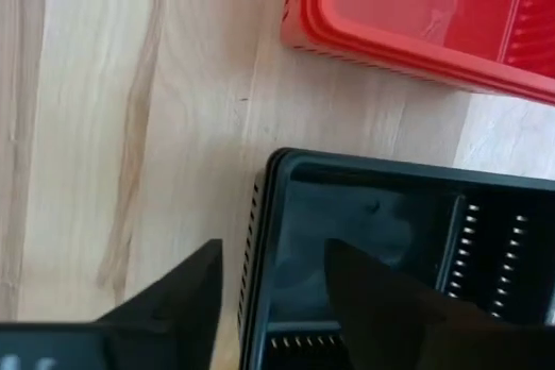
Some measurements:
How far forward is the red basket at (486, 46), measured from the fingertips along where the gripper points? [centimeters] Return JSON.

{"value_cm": 10.6}

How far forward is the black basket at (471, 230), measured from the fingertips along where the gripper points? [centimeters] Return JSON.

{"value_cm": 8.2}

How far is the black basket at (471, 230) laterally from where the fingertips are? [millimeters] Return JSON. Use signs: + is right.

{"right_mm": 123}

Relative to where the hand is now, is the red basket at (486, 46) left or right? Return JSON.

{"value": "right"}

